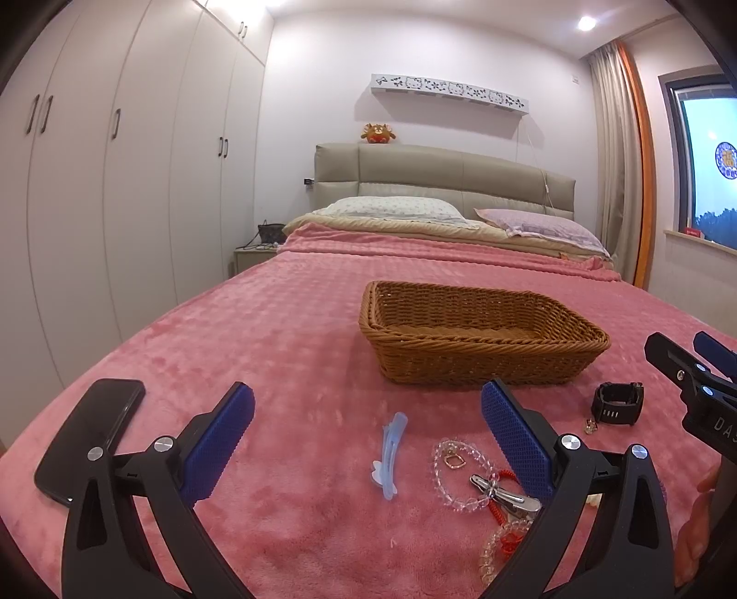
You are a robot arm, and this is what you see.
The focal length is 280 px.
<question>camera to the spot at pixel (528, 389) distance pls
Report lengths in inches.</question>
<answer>10.2 in</answer>
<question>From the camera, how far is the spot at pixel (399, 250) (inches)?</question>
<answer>42.1 in</answer>
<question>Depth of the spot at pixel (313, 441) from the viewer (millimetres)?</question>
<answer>195 mm</answer>
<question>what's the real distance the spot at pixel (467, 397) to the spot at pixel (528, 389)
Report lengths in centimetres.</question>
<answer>7.4 cm</answer>
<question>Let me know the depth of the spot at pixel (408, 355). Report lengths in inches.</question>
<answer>9.5 in</answer>
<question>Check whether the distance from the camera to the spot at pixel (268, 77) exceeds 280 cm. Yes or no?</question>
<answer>No</answer>
